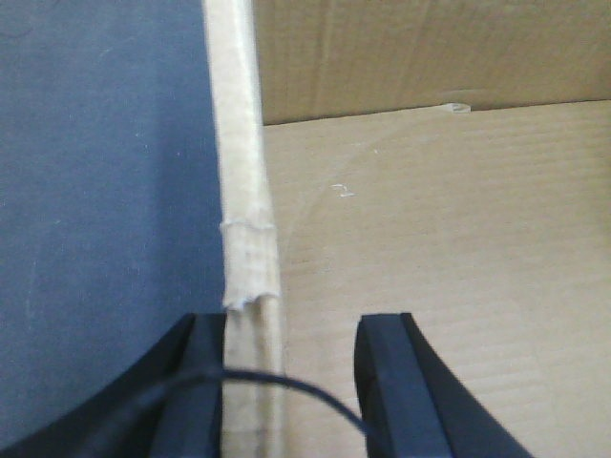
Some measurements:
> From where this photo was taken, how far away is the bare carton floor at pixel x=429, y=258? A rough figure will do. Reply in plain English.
288 millimeters or so.
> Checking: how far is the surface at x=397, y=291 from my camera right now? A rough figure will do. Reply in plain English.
About 276 millimeters from the camera.
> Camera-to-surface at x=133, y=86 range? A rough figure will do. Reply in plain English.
That's 573 millimeters.
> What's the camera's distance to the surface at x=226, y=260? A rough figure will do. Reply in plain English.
Estimated at 93 millimeters.
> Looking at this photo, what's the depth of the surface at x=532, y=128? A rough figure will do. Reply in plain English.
Its depth is about 338 millimeters.
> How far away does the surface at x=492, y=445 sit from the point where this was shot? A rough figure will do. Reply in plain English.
About 67 millimeters from the camera.
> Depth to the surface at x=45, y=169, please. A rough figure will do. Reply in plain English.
It's roughly 506 millimeters from the lens.
